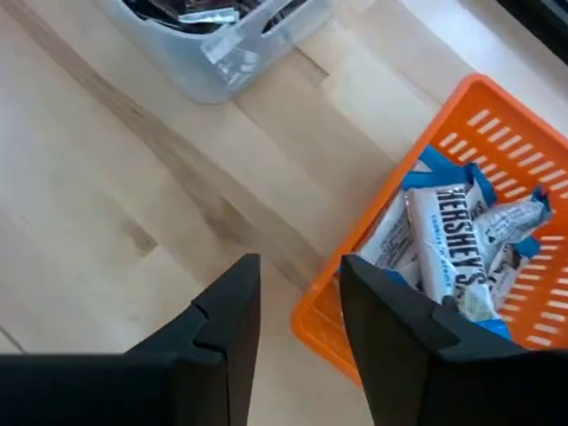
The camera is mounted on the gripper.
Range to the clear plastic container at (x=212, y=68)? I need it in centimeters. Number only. 20.8
